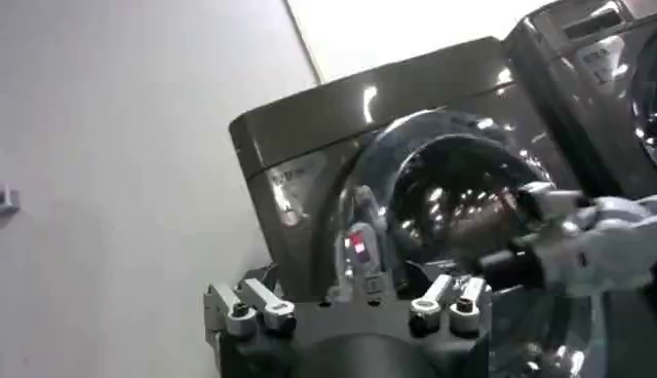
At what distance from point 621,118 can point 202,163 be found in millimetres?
1431

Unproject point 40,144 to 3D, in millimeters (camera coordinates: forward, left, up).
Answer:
(1466, 1261, 214)

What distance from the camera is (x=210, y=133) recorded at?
5.102ft

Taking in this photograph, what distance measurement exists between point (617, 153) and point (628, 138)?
49 millimetres

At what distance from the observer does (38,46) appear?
159.6 cm

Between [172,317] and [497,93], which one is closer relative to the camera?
[497,93]

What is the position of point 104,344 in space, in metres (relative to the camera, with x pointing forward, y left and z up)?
(1.273, 0.854, -0.573)

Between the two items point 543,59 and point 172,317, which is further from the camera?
point 172,317

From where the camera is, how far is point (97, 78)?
5.164ft

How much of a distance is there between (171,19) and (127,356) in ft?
5.14

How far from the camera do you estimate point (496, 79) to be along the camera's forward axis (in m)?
0.77

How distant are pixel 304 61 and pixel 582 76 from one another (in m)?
1.26

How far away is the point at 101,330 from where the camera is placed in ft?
4.22

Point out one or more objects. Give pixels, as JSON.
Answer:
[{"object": "door", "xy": [452, 194]}]

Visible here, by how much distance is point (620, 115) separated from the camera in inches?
29.26

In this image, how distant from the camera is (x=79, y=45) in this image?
5.299ft

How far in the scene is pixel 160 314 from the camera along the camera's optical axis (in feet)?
4.33
